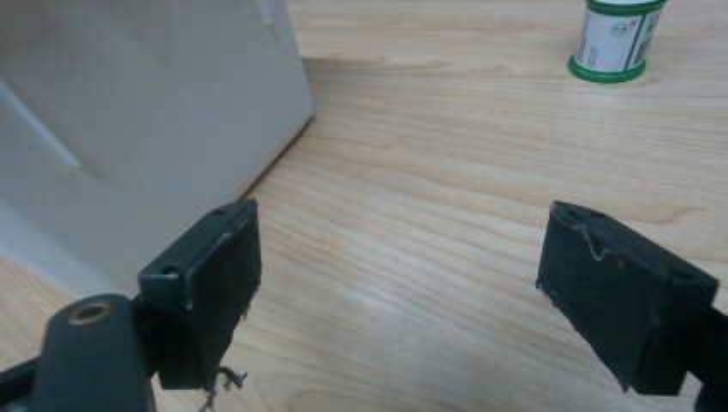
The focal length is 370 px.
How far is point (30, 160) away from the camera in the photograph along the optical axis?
10.5 cm

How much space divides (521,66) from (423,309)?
18.1 cm

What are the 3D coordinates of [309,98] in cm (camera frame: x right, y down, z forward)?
(-3.2, -6.6, 22.7)

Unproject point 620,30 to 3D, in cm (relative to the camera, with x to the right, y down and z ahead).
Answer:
(13.2, -9.1, 18.9)

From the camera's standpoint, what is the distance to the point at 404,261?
154 millimetres

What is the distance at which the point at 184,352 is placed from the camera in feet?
0.22

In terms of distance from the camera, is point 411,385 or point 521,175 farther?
point 521,175

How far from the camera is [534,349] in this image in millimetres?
122

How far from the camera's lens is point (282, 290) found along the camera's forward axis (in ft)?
0.51

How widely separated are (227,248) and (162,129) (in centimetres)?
8.8

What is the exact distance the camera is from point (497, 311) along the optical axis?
0.13m

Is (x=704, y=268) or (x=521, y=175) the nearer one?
(x=704, y=268)

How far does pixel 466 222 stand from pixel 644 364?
0.320 feet

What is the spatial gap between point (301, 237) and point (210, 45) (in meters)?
0.09

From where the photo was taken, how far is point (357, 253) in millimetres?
160

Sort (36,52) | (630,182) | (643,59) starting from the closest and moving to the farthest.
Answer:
(36,52), (630,182), (643,59)

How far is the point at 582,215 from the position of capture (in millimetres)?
85

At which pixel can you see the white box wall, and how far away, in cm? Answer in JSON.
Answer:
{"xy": [146, 110], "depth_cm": 13.4}
